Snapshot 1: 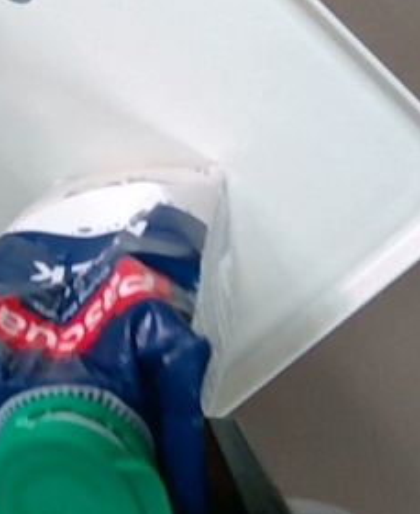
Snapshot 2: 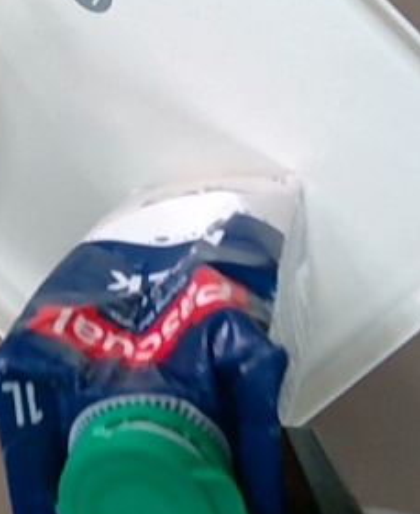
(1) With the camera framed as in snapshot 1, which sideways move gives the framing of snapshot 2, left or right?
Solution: Left
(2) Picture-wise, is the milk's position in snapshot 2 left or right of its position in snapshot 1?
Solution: Right
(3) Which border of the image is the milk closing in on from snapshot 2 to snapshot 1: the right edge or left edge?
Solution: Left edge
